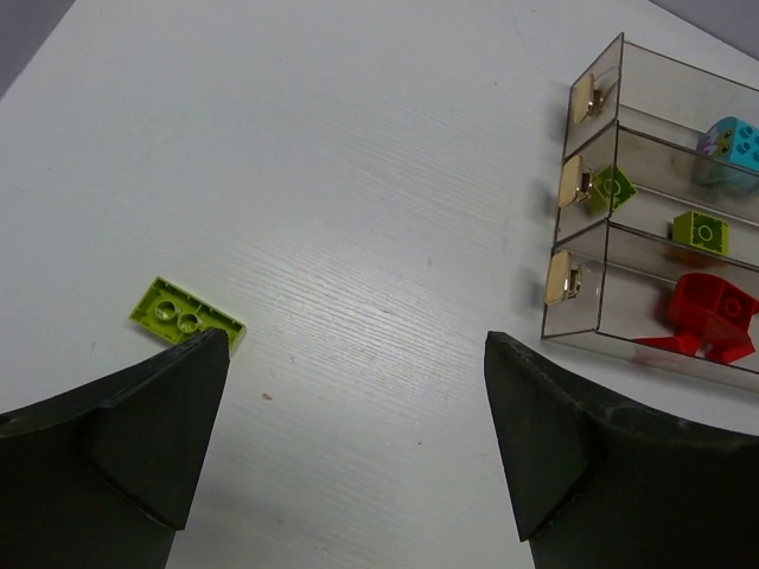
Determine the axial distance between the fingertips and the yellow-green flat plate @ (186, 314). I need it in inches. Number only.

3.6

By how much, and which way, is the yellow-green flat plate @ (186, 314) off to the side of the gripper, in inches? Number only. Positive means right.

-4.4

